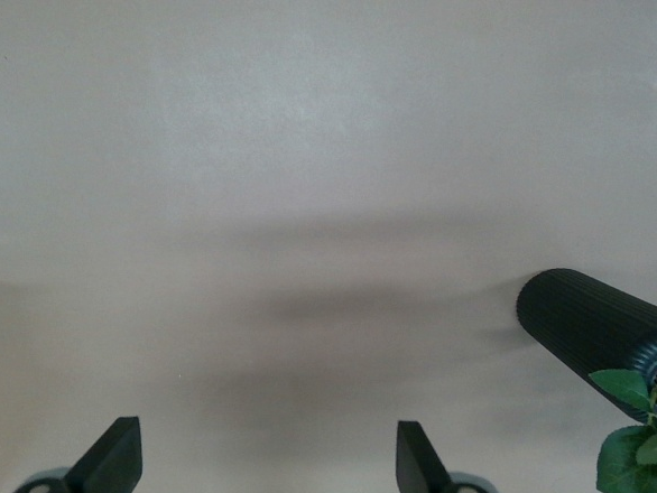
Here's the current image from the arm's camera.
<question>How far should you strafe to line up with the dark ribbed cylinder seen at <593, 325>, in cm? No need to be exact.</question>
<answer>right by 28 cm</answer>
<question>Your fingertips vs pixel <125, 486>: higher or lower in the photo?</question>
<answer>higher</answer>
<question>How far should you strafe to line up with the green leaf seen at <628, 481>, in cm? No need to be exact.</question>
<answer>right by 24 cm</answer>
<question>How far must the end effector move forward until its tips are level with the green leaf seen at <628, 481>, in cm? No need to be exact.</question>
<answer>12 cm</answer>
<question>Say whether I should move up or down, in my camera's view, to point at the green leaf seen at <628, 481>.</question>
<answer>down</answer>
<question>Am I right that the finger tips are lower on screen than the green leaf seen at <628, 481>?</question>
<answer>no</answer>
